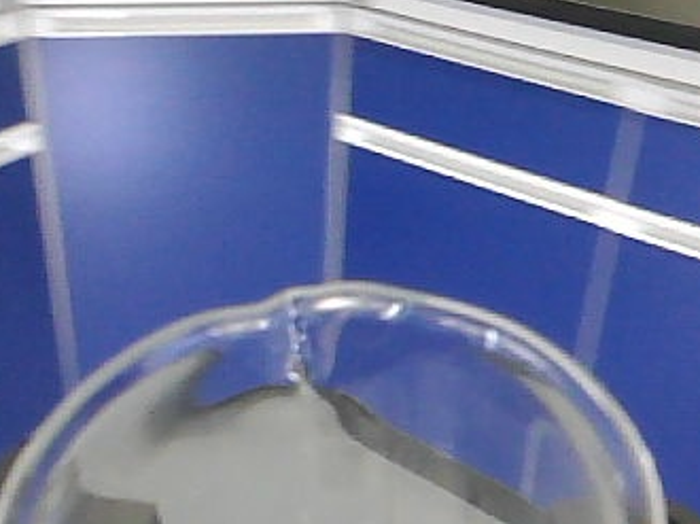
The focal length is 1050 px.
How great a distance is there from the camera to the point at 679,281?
1.124 meters

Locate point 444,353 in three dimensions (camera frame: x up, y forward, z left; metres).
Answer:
(-0.010, 0.121, -0.011)

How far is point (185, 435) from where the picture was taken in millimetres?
117

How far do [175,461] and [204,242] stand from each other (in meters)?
1.294

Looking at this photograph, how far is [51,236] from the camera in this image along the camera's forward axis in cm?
135.8

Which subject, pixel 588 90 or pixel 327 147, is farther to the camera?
pixel 327 147

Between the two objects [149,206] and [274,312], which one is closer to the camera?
[274,312]

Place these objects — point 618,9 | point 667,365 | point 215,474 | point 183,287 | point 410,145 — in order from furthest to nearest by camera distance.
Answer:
1. point 183,287
2. point 410,145
3. point 667,365
4. point 618,9
5. point 215,474

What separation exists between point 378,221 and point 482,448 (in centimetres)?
124.0

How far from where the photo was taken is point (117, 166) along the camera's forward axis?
1.324 m

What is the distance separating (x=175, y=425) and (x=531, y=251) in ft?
3.726

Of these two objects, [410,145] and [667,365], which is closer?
[667,365]

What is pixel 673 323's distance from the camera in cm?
114.6

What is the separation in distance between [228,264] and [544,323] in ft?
1.423

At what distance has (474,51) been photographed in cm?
117.3

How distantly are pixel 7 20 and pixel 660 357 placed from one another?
82.5 centimetres

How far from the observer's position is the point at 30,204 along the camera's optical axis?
1317 mm

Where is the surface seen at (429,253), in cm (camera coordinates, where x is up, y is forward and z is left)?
(1.1, 132.6, -10.0)

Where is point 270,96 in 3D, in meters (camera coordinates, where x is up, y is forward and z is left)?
(0.204, 1.303, 0.098)

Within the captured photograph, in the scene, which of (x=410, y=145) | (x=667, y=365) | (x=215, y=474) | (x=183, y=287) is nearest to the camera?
(x=215, y=474)

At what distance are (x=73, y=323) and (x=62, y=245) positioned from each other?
0.123 m

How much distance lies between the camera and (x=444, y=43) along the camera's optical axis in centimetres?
119.3

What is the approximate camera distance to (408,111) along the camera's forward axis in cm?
126.4
